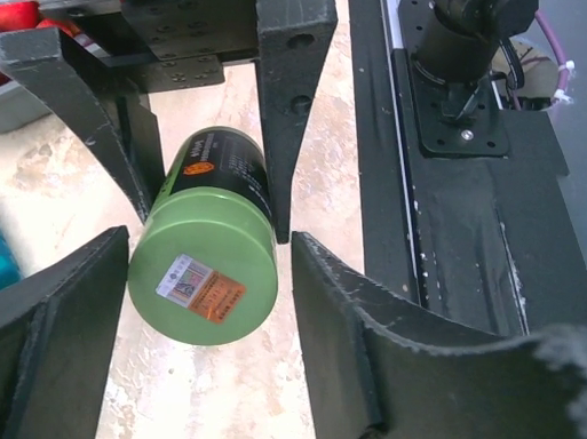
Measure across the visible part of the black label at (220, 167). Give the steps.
Real size: about 3.7 cm
Edges: (185, 157), (267, 180)
Size in the image = sqrt((267 - 185)^2 + (180 - 157)^2) = 85 px
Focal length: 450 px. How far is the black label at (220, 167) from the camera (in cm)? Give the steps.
Distance = focal length * real size / size in the image = 450 * 3.7 / 85 = 19.6 cm
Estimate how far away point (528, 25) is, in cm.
32.7
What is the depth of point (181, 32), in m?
0.149
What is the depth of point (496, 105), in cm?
38.5
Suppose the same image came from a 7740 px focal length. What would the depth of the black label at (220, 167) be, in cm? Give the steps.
Distance = focal length * real size / size in the image = 7740 * 3.7 / 85 = 336.9 cm
